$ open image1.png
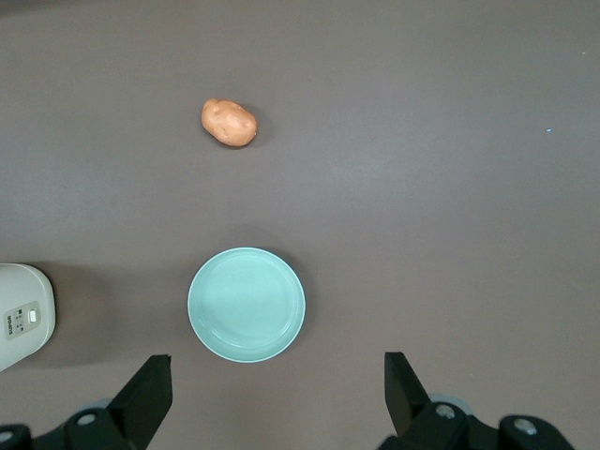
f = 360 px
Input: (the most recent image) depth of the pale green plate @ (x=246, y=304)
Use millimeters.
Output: 628 millimetres
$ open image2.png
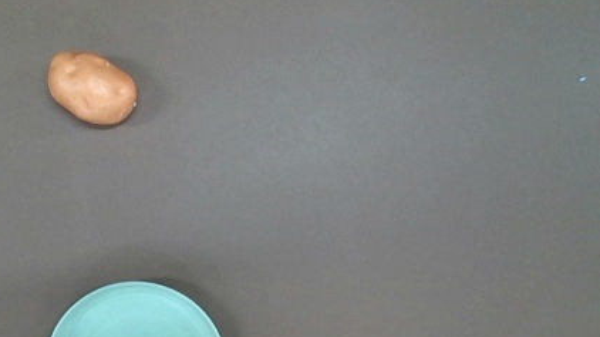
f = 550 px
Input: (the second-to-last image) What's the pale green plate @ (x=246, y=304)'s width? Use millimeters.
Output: 199 millimetres
